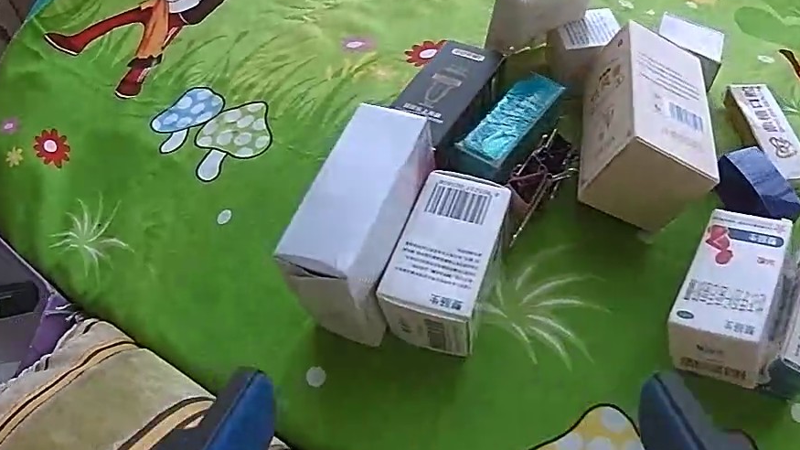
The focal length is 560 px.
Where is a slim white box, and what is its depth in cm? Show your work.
Pixel: (437, 274)
Endpoints: (396, 247), (490, 274)
Size in the image = √((490 − 396)² + (274 − 247)²) = 98 px
Actual size ≈ 4.2 cm
Depth = focal length × actual size ÷ size in the image = 560 × 4.2 ÷ 98 = 24.0 cm
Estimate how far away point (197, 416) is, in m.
0.205
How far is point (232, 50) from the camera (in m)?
0.393
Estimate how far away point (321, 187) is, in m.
0.227
